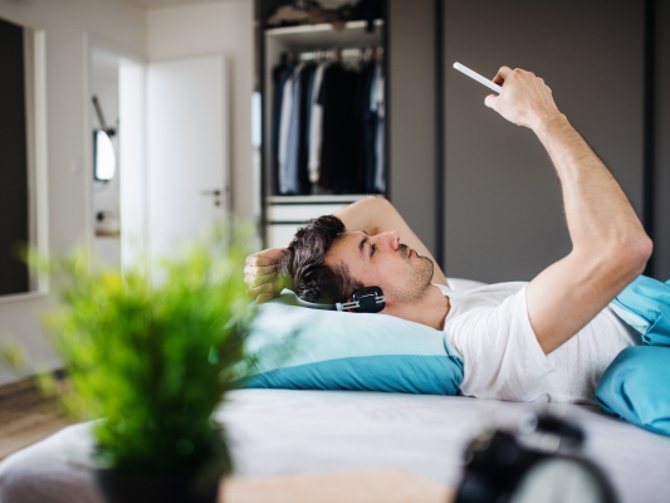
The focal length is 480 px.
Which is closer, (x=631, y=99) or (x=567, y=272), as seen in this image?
(x=567, y=272)

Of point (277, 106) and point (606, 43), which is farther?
point (277, 106)

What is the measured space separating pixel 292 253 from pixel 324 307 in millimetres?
221

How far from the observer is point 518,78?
1061 mm

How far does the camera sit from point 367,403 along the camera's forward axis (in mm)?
847

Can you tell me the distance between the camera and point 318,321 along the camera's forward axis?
101cm

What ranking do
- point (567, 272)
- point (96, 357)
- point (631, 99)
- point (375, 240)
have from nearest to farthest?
point (96, 357)
point (567, 272)
point (375, 240)
point (631, 99)

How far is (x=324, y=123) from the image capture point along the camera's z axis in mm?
3327

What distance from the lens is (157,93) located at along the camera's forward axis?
397 cm

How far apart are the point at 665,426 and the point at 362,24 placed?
312 cm

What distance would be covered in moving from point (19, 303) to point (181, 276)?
10.1 feet

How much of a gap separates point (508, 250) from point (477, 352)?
1.89 meters

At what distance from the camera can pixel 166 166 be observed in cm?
398

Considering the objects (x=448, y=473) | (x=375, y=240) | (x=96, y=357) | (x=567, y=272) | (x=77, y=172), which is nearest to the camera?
(x=96, y=357)

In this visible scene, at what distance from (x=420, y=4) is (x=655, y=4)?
3.94 ft

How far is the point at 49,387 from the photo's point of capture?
0.34 metres

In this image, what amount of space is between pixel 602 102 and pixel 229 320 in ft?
9.09

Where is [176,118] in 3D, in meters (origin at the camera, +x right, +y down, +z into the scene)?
(-1.30, -1.09, 3.93)

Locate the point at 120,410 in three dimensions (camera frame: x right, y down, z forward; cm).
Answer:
(-15, 11, 34)

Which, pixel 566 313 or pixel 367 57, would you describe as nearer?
pixel 566 313

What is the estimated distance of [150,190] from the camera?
13.2 ft

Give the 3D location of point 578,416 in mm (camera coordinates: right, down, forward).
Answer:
(413, 280, 824)

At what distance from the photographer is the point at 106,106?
561cm
